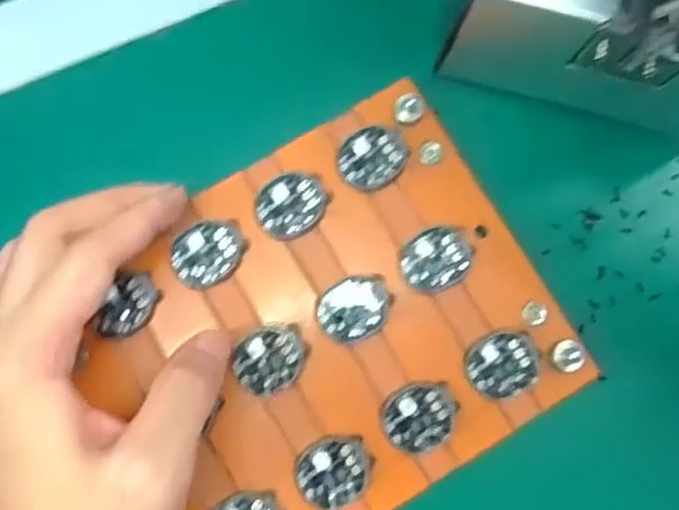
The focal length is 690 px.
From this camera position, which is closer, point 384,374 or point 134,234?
point 134,234

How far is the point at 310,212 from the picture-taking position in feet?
0.932

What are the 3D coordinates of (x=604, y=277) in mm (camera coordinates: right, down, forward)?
(116, 9, 306)

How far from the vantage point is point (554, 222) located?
0.309 metres

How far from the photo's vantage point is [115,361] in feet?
0.896

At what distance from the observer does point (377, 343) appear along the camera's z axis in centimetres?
27.9

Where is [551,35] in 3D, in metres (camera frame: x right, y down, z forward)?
(0.093, -0.097, 0.305)

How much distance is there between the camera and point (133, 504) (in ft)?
0.655

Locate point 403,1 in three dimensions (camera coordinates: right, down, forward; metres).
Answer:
(0.030, -0.118, 0.319)

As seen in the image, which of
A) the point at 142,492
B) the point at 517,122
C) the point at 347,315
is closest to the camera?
the point at 142,492

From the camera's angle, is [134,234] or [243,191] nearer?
[134,234]

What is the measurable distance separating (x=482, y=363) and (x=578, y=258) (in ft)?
0.223

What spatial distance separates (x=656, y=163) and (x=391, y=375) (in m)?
0.158

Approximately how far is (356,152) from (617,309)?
0.132m

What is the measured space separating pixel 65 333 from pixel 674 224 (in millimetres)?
258

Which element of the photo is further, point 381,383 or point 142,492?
point 381,383

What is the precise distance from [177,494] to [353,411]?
8.6 cm

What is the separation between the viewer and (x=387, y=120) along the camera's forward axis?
0.290m

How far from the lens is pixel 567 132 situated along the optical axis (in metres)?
0.317

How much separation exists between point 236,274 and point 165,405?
7.7 cm

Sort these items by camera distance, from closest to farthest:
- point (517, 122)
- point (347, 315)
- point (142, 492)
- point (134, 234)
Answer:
point (142, 492)
point (134, 234)
point (347, 315)
point (517, 122)

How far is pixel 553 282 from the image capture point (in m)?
0.304

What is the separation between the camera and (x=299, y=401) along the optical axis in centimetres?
27.5
